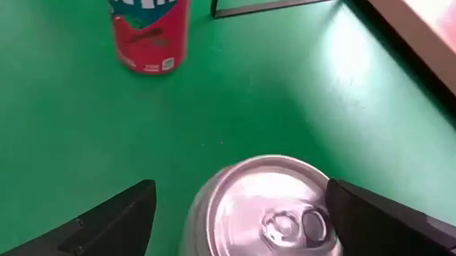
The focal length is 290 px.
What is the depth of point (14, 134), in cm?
22.6
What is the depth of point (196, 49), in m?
0.296
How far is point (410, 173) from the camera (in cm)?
27.4
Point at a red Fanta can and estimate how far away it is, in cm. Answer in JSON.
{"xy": [149, 6], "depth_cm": 20.2}
